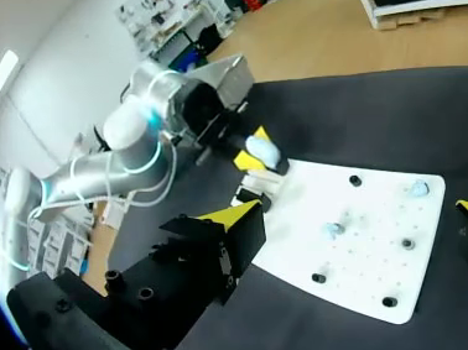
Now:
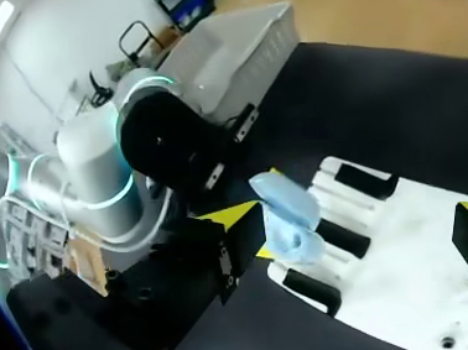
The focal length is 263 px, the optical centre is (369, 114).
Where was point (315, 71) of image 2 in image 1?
[262, 101]
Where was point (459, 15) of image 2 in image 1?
[427, 43]
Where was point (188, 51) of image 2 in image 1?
hidden
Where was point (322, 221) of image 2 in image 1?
[247, 190]
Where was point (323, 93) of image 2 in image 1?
[265, 115]
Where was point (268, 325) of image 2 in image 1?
hidden
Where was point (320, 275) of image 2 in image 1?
hidden
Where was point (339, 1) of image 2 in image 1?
[319, 47]
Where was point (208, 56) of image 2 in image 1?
hidden
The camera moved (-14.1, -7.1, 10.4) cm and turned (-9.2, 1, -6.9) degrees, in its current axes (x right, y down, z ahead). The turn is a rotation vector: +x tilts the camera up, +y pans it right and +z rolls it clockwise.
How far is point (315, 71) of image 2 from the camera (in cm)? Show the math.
In image 1: (262, 101)
Lens distortion: too large to triangulate
Depth ≈ 40.3 cm
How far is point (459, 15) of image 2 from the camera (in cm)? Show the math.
In image 1: (427, 43)
Lens distortion: too large to triangulate
Depth ≈ 150.2 cm
